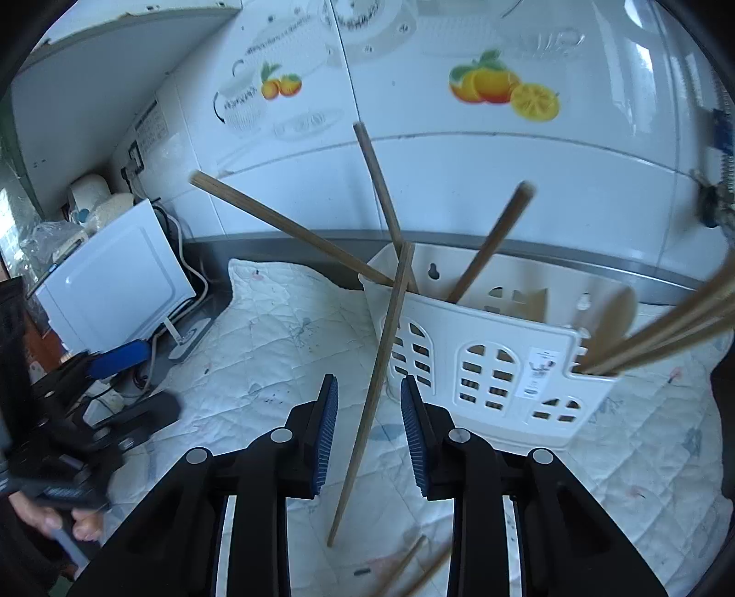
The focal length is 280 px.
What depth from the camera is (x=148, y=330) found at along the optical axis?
0.443 metres

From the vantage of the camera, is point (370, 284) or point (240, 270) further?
point (240, 270)

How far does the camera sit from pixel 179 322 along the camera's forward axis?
50.2cm

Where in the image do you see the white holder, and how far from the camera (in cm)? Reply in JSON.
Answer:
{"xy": [504, 367], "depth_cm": 16.2}

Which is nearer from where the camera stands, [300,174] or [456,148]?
[456,148]

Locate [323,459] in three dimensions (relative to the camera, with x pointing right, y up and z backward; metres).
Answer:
(-0.013, -0.045, -0.077)

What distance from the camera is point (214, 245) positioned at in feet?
1.635

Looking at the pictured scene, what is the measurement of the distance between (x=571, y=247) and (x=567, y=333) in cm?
16.6

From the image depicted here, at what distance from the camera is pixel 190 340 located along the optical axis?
39.8 cm

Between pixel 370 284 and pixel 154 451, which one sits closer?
pixel 370 284

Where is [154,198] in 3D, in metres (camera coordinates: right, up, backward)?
(-0.547, 0.294, -0.534)

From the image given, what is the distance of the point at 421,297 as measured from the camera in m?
0.168

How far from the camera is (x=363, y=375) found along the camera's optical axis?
0.308m

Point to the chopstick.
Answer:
(375,396)

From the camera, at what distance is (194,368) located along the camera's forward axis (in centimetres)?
36.7

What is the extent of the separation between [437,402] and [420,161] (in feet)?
0.760

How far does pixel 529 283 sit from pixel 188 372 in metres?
0.444

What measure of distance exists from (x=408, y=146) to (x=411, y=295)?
174 mm

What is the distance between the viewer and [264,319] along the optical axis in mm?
426
